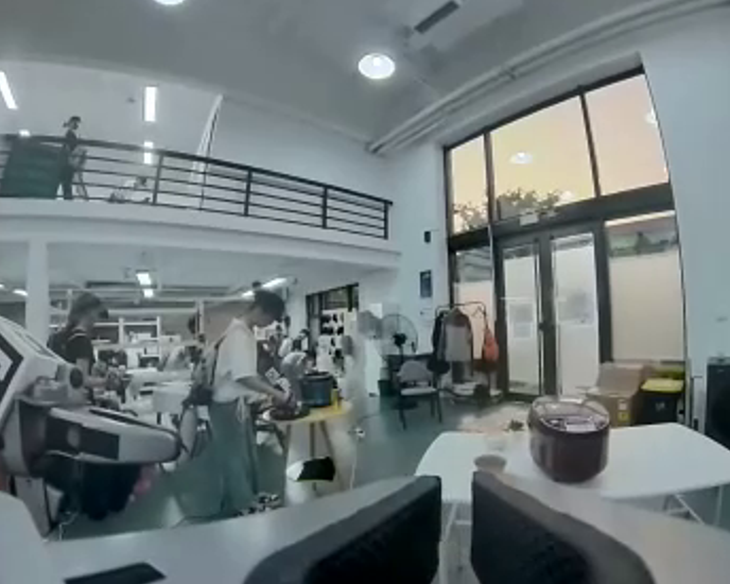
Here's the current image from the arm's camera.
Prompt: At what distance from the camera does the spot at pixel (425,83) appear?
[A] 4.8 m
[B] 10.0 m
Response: A

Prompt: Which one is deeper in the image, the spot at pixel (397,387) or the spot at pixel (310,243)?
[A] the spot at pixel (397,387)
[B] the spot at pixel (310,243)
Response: B

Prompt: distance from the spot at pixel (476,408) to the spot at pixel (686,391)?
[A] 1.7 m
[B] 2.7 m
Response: B

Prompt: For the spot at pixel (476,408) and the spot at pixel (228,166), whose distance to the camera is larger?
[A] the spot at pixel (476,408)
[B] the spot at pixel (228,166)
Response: B

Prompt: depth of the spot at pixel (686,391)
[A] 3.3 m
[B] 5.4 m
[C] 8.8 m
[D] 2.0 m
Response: D

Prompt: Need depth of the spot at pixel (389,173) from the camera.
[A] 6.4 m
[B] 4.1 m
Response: A

